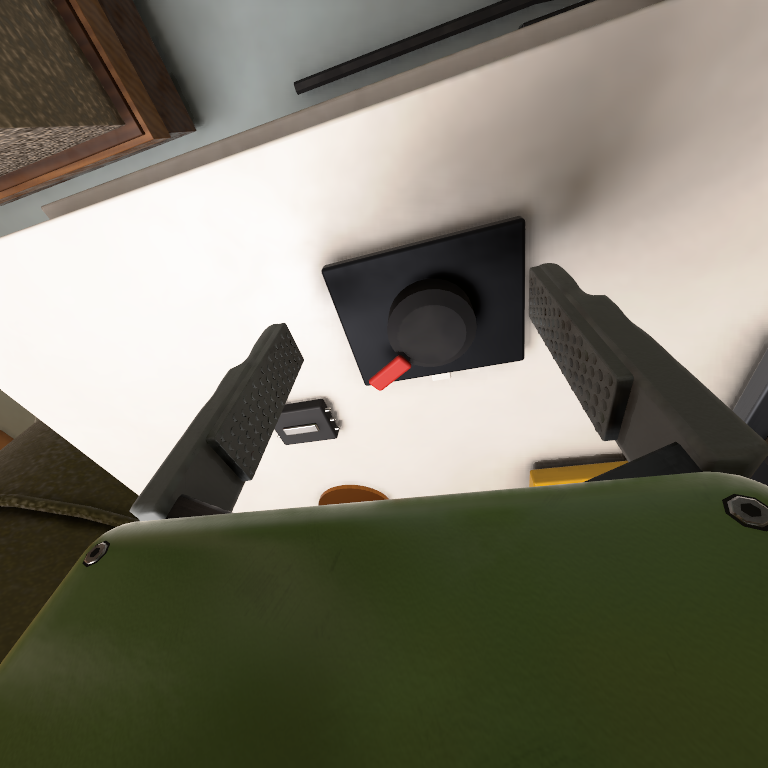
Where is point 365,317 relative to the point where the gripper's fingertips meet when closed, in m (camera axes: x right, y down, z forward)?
(-0.019, -0.009, 0.037)

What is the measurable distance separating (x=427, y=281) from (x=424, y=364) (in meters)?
0.044

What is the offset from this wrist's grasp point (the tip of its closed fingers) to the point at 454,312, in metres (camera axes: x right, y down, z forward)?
(0.025, -0.006, 0.012)

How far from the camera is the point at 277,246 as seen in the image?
170mm

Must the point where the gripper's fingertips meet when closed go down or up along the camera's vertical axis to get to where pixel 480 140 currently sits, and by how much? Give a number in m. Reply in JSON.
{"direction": "up", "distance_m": 0.075}

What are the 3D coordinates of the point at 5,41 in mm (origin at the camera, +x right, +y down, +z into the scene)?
(-506, -458, 432)

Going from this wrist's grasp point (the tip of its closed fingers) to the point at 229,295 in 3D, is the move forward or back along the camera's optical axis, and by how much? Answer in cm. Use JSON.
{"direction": "forward", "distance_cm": 4.7}

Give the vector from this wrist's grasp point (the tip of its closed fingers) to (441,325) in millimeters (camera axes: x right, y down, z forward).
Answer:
(20, 0, 17)

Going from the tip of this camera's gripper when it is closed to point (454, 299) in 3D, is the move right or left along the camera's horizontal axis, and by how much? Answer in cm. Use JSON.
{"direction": "right", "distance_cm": 2.5}

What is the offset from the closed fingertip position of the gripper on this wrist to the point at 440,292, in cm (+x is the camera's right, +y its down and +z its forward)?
(1.8, -1.5, 1.0)

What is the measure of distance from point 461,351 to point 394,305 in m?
0.043

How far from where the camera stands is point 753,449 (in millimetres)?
53

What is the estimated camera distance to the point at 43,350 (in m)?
0.226

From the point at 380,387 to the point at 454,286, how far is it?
6.6cm

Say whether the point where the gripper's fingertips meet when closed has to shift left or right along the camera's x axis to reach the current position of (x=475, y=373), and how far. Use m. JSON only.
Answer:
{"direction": "right", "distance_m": 0.052}

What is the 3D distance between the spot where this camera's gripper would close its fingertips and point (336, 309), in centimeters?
5.1

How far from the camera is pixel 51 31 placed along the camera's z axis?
1.614ft

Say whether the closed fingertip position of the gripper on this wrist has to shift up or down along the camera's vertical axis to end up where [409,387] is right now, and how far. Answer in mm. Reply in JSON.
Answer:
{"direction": "down", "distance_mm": 31}

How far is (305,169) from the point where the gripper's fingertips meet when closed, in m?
0.083

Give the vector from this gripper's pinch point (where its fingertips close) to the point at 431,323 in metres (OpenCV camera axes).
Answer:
(0.015, -0.001, 0.017)
